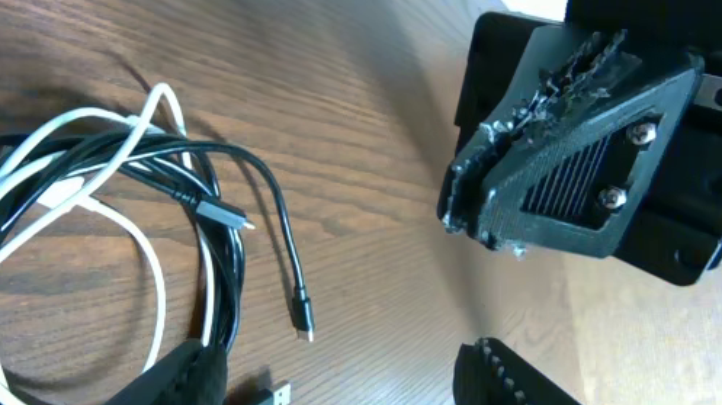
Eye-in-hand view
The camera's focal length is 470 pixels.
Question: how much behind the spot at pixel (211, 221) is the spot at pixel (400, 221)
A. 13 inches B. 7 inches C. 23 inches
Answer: B. 7 inches

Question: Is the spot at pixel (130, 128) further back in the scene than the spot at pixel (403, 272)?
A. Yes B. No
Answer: B. No

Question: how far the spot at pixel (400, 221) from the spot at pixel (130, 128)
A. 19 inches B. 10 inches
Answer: B. 10 inches

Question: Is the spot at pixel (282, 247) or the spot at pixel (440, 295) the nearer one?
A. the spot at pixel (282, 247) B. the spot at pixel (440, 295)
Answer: A. the spot at pixel (282, 247)

